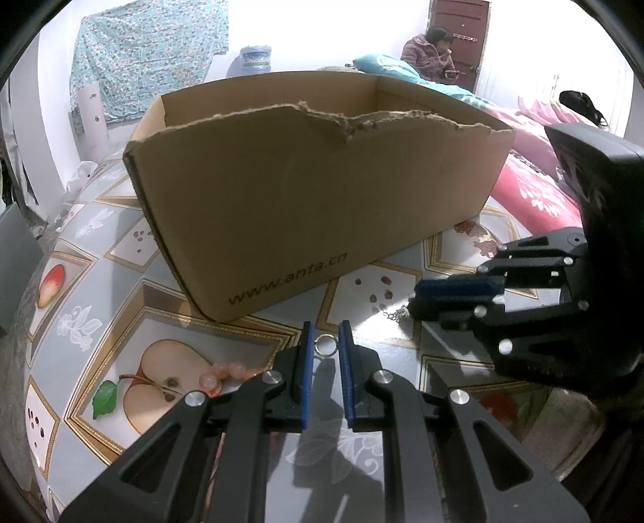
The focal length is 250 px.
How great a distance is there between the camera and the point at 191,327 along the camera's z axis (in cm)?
13.8

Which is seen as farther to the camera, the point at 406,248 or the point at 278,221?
the point at 406,248

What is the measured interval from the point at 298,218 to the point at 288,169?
2.7 centimetres

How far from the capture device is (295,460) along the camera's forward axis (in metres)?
0.095

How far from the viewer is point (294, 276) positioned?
0.143 metres

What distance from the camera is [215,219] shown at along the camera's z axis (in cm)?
8.8

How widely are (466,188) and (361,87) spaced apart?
0.224 m

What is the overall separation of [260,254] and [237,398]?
68mm

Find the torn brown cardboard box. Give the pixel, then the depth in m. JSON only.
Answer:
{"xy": [314, 193], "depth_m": 0.104}

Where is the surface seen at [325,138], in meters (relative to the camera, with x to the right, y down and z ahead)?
(0.001, -0.050, 0.085)

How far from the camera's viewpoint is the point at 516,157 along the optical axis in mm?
401

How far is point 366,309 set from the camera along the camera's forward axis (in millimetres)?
158

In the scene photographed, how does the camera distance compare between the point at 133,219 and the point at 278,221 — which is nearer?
the point at 278,221

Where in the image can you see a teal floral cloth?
[149, 52]

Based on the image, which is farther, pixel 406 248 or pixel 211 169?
pixel 406 248

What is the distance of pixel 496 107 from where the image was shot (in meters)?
0.467

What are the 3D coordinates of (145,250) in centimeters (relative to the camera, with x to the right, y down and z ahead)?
(-15.5, -1.8, 17.6)

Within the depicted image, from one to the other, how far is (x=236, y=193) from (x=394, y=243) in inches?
4.94

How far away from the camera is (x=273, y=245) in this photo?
0.115 metres
